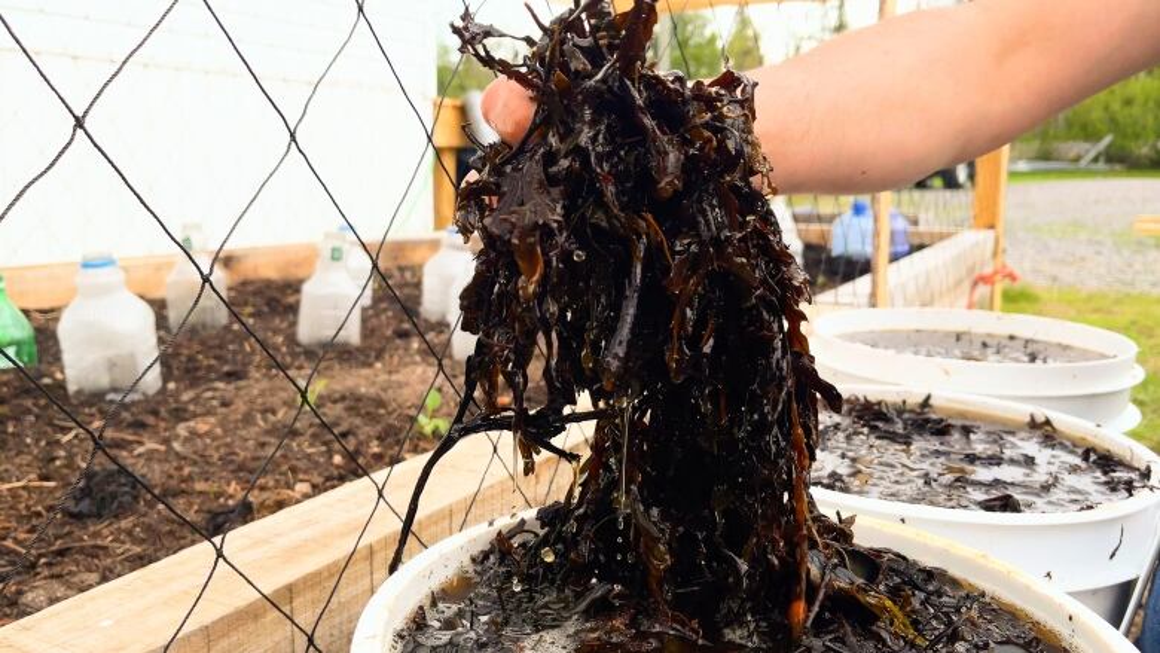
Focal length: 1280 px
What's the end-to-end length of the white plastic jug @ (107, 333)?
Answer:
0.21 m
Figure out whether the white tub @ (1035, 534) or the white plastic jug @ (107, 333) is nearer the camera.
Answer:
The white tub
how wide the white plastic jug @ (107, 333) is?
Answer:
0.14 m
